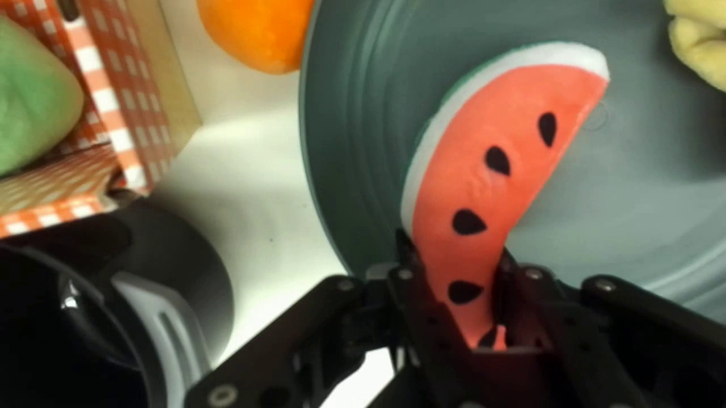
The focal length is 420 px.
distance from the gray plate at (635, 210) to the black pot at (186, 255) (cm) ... 21.2
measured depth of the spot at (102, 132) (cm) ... 20.4
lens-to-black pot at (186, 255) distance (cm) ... 19.0
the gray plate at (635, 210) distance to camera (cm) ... 19.9
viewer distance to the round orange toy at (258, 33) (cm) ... 15.5
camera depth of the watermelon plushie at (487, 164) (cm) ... 13.4
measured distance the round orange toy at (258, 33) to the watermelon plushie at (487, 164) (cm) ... 9.6
